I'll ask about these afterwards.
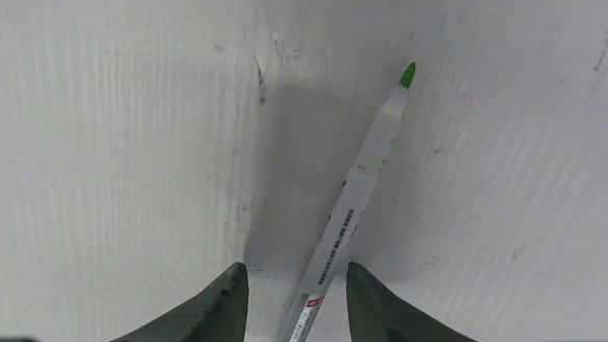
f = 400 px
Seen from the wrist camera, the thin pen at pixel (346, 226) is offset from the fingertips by 2 centimeters to the right.
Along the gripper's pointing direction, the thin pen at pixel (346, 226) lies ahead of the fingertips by 1 centimeter.
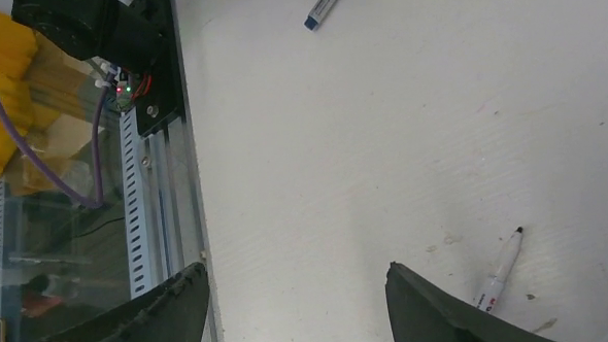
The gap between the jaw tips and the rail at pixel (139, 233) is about 33 centimeters.
